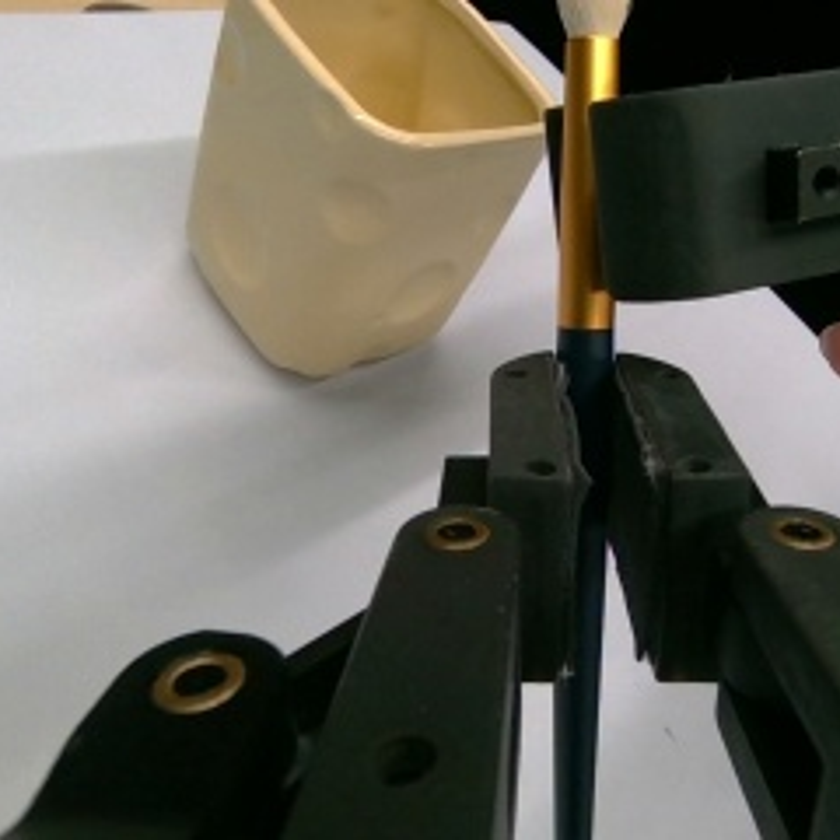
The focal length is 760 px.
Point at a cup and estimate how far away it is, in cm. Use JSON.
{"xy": [372, 134], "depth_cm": 19.1}
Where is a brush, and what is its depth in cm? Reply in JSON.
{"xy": [589, 71], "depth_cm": 9.1}
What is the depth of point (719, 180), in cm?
9.0
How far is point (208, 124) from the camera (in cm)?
23.2
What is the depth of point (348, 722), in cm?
5.2
